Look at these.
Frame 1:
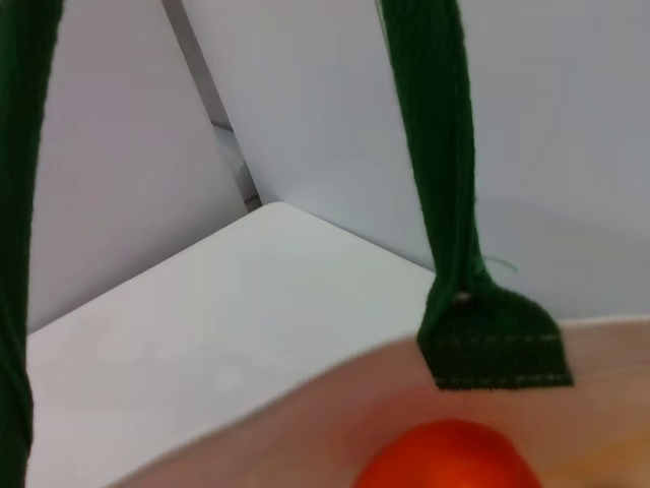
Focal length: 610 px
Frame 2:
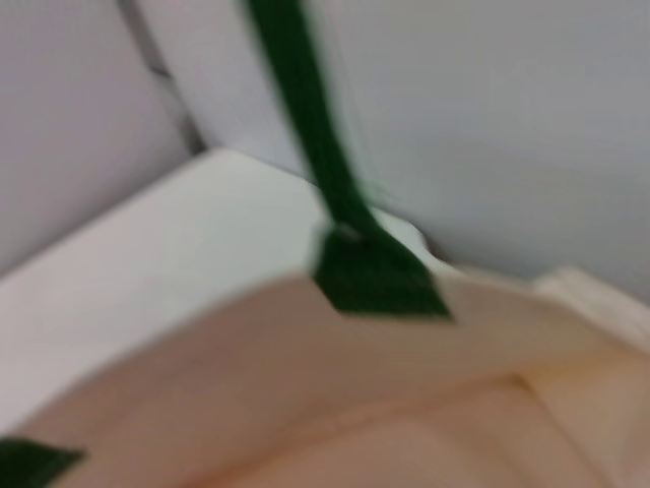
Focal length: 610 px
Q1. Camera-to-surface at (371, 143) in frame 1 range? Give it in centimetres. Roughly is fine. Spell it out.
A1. Fifty-five centimetres.

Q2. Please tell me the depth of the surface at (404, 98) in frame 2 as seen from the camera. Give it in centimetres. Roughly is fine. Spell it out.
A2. Forty-five centimetres.

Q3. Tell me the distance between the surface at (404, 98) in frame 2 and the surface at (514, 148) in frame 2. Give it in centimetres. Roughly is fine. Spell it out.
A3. Ten centimetres.

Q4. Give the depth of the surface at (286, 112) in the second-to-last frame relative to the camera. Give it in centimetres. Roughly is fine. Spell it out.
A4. Sixty-six centimetres.

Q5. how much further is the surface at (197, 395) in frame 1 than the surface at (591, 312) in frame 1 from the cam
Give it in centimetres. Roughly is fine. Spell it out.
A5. Ten centimetres.

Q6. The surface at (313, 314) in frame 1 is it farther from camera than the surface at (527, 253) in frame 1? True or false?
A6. True.

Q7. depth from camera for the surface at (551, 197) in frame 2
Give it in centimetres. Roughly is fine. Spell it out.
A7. Thirty-nine centimetres.

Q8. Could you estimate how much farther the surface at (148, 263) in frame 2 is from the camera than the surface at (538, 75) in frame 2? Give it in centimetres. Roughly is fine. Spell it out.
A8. Thirty centimetres.

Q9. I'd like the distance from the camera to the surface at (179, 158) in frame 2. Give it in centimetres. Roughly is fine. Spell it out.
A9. Eighty-four centimetres.

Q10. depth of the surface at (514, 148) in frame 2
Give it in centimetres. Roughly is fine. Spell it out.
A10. Thirty-nine centimetres.

